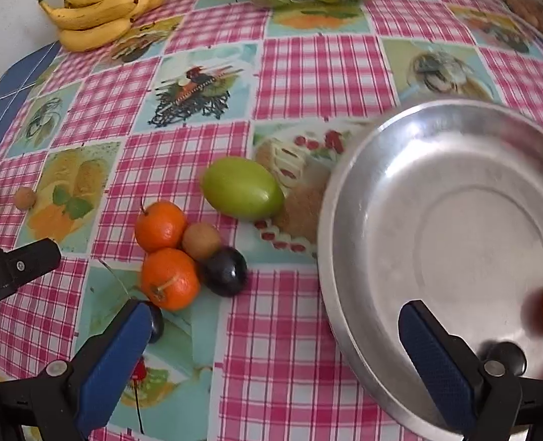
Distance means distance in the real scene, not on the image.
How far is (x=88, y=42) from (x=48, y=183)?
27.3cm

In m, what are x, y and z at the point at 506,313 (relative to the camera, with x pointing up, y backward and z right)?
(-0.062, -0.155, 0.156)

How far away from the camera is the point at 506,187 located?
19.0 cm

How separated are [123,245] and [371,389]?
19.9cm

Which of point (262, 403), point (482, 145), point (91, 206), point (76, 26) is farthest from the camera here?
point (76, 26)

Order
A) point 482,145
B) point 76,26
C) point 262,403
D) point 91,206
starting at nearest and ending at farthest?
point 262,403
point 482,145
point 91,206
point 76,26

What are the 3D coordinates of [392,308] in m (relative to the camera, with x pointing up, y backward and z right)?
(-0.053, -0.172, 0.073)

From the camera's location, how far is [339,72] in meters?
0.265

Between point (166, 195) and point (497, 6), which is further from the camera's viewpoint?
point (497, 6)

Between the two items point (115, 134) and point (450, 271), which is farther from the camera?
point (115, 134)

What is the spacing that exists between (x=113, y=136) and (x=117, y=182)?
64mm

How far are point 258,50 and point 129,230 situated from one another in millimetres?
226

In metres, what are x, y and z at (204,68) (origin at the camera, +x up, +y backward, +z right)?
(0.163, -0.299, -0.072)

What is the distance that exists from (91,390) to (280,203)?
0.158 metres

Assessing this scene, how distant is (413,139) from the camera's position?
20.4 cm

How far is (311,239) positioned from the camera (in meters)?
0.202

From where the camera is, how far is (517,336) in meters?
0.147

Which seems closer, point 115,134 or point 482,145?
point 482,145

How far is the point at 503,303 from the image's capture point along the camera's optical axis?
6.24 inches

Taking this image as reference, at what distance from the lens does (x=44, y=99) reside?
0.354 meters

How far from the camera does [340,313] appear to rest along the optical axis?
0.481 feet

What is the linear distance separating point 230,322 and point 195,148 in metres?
0.145

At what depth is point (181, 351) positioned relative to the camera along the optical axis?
181 mm
